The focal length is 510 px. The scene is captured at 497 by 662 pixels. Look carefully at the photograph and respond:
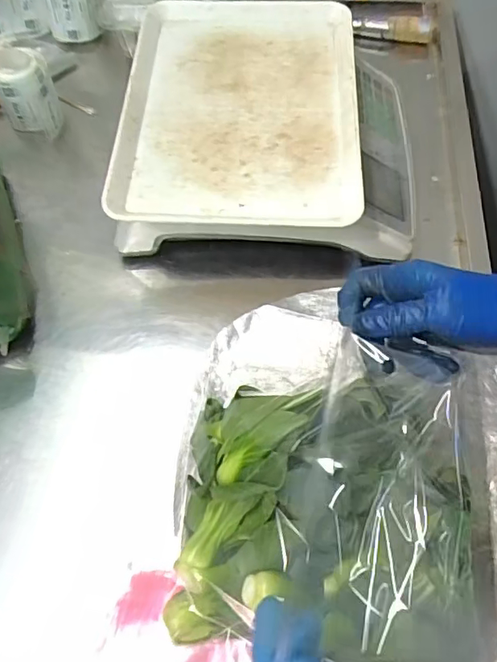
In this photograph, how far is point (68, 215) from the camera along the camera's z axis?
542 millimetres

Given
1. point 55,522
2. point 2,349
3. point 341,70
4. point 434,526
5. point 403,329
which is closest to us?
point 434,526

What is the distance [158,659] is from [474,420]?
0.952ft

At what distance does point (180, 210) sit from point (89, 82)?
39.2 cm

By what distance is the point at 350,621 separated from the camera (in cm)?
26.7

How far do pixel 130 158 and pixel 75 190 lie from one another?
15.5 cm

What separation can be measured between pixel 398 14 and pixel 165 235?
0.427 m

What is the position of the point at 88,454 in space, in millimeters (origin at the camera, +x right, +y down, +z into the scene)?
(-132, 102, 423)

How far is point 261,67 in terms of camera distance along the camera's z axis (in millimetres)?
504

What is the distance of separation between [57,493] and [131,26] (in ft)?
1.649

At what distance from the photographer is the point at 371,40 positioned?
2.081 ft

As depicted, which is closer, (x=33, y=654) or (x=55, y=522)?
(x=33, y=654)

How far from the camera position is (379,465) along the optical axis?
11.65 inches

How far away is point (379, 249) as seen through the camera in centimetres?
46.9

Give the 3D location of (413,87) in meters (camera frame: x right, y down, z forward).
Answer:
(0.187, -0.277, 0.585)

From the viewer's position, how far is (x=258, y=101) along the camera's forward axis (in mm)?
479

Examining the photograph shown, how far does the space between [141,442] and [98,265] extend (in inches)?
7.46

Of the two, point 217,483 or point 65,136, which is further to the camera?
point 65,136

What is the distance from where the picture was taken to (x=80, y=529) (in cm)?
39.5

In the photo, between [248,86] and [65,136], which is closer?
[248,86]

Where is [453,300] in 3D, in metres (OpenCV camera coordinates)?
(0.119, -0.018, 0.301)

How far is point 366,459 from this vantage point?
299 mm

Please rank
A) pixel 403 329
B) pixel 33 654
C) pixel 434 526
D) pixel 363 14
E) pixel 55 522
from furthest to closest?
pixel 363 14 → pixel 55 522 → pixel 33 654 → pixel 403 329 → pixel 434 526
